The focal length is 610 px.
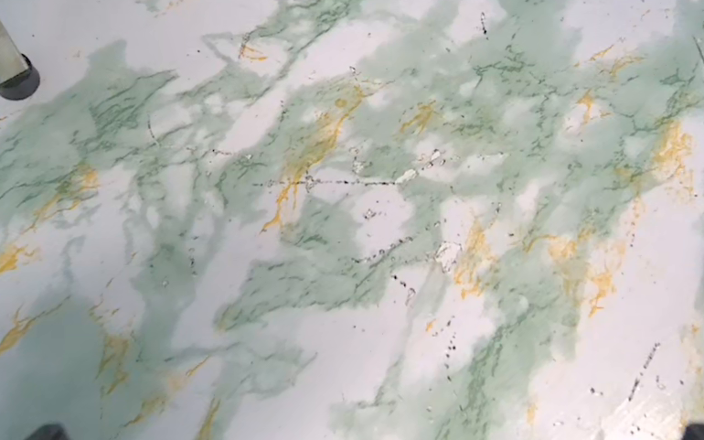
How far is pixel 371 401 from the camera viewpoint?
24.9 cm

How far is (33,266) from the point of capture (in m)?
0.235

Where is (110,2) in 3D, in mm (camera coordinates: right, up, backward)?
(-109, 93, -267)

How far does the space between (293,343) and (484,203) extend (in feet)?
0.333

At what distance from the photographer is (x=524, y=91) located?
29.8 cm

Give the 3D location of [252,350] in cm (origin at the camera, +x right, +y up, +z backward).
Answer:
(-3.7, -4.4, -24.5)

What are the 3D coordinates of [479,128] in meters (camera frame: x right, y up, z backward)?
(0.061, 0.042, -0.288)

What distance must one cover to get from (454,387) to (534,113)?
0.414 feet

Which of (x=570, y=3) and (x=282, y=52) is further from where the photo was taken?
(x=570, y=3)

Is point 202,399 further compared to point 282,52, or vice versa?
point 282,52

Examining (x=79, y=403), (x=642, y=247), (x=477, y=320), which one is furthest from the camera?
(x=642, y=247)

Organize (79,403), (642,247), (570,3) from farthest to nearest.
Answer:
1. (570,3)
2. (642,247)
3. (79,403)

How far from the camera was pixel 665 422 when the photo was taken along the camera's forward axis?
10.64 inches

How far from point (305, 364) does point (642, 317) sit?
0.150 metres

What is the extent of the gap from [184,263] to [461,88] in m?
0.147

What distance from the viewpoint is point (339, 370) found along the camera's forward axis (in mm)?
249

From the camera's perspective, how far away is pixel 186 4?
274mm

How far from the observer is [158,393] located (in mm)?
235

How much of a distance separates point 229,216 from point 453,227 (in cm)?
9.6

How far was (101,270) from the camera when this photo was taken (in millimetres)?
240

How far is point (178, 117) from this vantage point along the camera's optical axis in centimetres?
26.0

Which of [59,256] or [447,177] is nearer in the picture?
[59,256]

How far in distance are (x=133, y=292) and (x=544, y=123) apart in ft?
0.647
